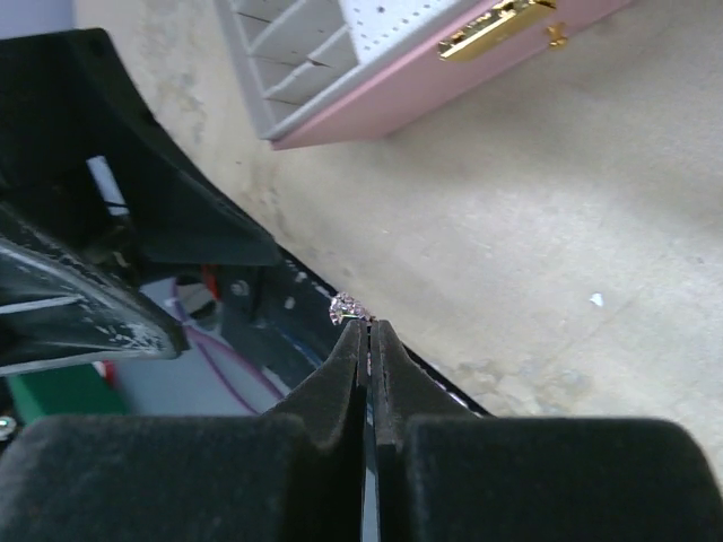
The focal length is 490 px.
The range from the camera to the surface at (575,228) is 219 mm.
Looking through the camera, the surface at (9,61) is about 185 mm away.
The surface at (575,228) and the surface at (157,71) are 383 mm apart.
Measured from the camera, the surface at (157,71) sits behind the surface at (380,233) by 133 mm.
